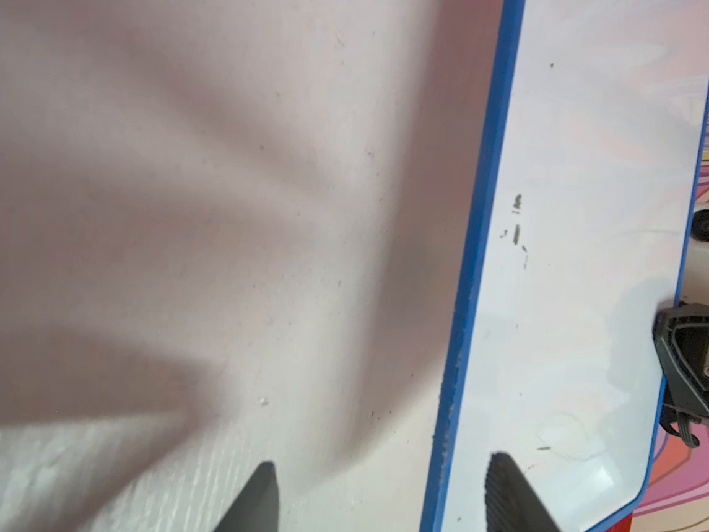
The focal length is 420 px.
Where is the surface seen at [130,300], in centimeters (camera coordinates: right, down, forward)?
(-4.2, 0.6, 8.0)

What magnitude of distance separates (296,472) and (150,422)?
0.063 metres

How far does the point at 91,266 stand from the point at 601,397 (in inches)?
9.17

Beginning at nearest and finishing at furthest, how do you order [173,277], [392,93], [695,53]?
[173,277] → [392,93] → [695,53]

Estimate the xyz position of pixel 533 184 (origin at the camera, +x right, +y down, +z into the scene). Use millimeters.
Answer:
(61, -26, 139)

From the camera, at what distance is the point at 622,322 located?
0.712 feet

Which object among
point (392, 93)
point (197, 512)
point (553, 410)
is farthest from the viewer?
point (553, 410)

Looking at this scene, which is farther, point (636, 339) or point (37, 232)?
point (636, 339)

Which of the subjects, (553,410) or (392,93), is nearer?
(392,93)

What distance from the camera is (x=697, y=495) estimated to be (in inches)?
24.69

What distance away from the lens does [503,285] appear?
13.8cm

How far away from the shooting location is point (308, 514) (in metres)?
0.150

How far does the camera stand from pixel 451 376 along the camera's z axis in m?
0.132

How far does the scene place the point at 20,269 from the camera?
0.064 metres

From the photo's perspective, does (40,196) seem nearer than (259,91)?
Yes

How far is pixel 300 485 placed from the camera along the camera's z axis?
0.463 feet

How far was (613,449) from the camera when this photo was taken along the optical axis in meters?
0.233

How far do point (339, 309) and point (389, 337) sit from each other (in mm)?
44

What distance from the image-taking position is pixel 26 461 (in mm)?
72

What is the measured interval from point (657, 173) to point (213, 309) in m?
0.243

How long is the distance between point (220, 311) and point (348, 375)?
0.067 meters

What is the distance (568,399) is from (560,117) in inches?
4.63

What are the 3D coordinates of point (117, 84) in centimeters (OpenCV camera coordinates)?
(-3.9, -2.8, 6.9)
